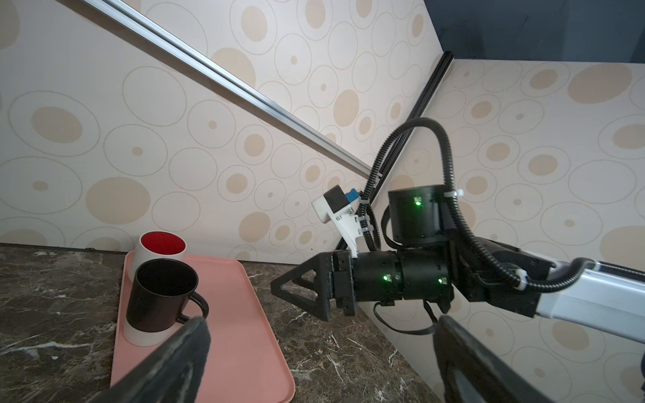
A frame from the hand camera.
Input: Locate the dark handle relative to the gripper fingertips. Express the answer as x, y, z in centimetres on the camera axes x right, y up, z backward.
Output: (-20.3, -9.7, -27.7)
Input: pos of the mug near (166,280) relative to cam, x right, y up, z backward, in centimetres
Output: (-27.2, -13.2, -40.0)
